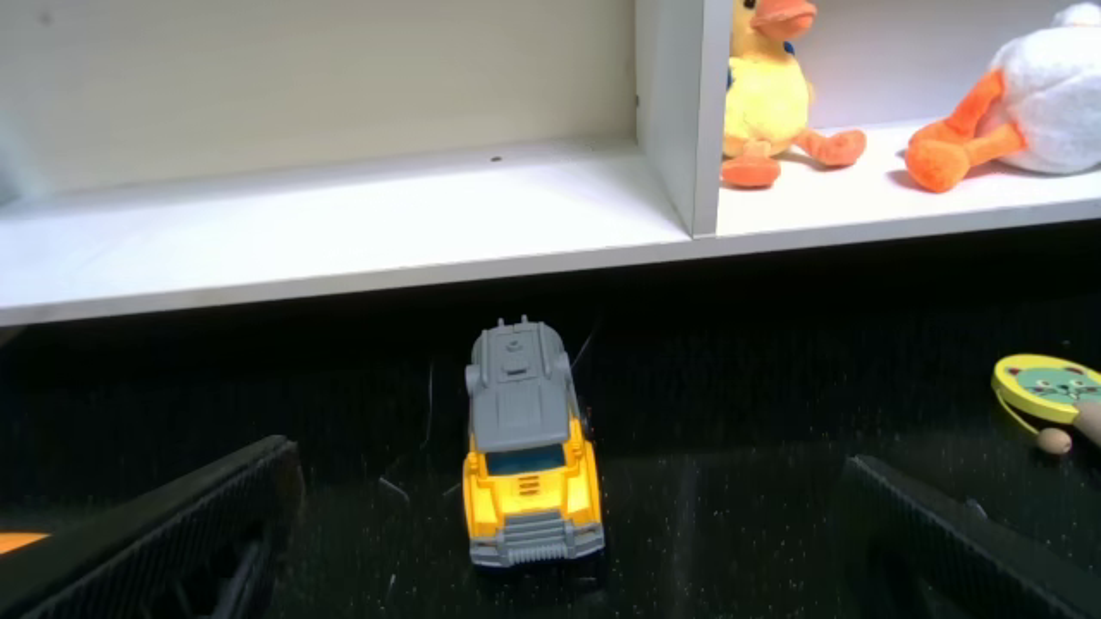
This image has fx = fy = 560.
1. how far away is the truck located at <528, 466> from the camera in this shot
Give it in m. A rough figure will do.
around 0.23 m
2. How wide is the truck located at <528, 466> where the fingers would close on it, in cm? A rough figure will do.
around 5 cm
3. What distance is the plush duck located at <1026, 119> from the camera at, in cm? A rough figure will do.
around 29 cm
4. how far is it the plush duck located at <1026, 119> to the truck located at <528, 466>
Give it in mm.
around 316 mm
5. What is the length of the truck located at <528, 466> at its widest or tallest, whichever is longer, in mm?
around 110 mm
